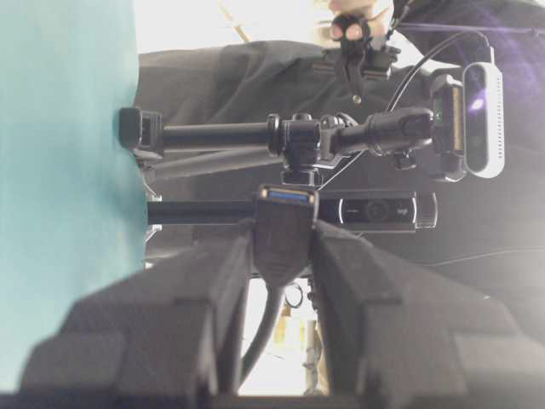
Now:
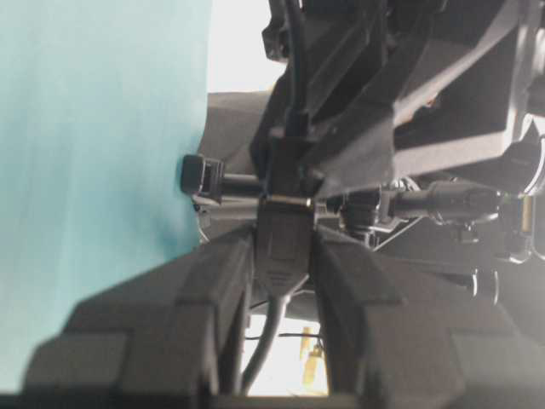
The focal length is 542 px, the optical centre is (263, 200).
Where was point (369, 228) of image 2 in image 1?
[312, 166]
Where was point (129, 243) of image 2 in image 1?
[71, 202]
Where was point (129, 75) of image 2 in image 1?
[51, 25]
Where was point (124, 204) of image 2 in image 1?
[61, 161]
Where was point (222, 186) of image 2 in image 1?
[163, 138]
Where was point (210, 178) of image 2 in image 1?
[150, 131]
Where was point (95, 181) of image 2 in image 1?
[27, 140]
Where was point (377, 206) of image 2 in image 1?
[318, 144]
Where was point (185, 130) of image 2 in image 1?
[118, 83]
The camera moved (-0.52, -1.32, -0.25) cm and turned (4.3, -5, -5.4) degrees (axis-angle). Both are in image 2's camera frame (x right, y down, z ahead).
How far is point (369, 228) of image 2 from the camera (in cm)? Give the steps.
Match in image 1: (312, 166)
Lens distortion: small
Corrected for the turn = (312, 166) rotated by (-4.3, 5, 5.4) degrees = (361, 214)
Shift in y = 214 - 228 = -14 px
Pixels from centre = 214 - 200 = 14 px
Depth = (focal length * move down - pixels from centre * move ahead) / shift = (542 * (-1.32) - 14 * (-0.25)) / (-14) = (-715.44 - (-3.5)) / (-14) = -711.94 / (-14) = 50.9 cm
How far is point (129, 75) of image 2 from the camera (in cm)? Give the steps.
Match in image 1: (51, 25)
Lens distortion: small
Corrected for the turn = (51, 25) rotated by (-4.3, 5, 5.4) degrees = (122, 57)
Shift in y = 57 - 75 = -18 px
Pixels from centre = 57 - 200 = -143 px
Depth = (focal length * move down - pixels from centre * move ahead) / shift = (542 * (-1.32) - (-143) * (-0.25)) / (-18) = (-715.44 - 35.75) / (-18) = -751.19 / (-18) = 41.7 cm
